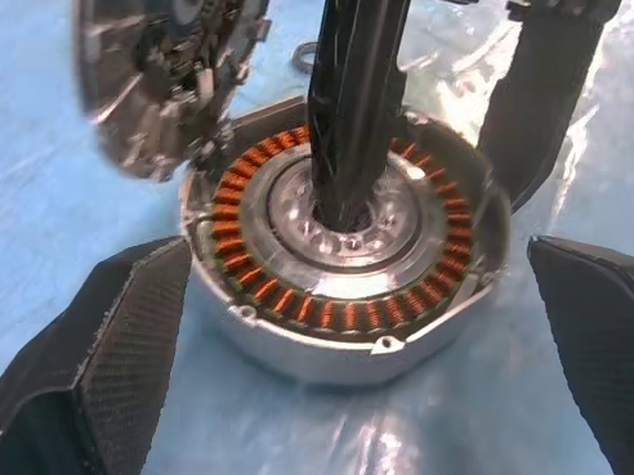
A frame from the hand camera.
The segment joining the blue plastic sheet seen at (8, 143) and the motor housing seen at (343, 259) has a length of 15.0 centimetres.
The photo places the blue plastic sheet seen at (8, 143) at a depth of 19.6 centimetres.
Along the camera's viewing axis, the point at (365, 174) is 13.0 centimetres out.
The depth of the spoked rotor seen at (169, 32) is 10.5 centimetres.
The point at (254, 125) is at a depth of 15.2 centimetres.
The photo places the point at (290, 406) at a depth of 13.7 centimetres.
